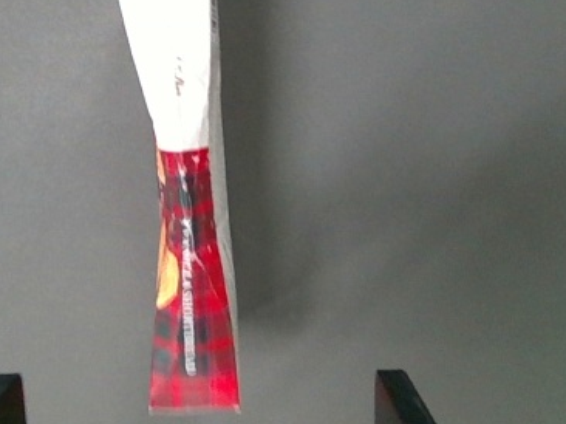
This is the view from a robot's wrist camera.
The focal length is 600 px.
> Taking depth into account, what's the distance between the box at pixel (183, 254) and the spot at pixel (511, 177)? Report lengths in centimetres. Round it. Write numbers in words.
Twenty-one centimetres
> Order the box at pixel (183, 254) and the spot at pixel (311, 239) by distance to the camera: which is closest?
The box at pixel (183, 254)
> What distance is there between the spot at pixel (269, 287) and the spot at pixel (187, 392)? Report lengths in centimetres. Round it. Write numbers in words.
Twelve centimetres
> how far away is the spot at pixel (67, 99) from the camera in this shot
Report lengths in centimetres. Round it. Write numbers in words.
Thirty-three centimetres
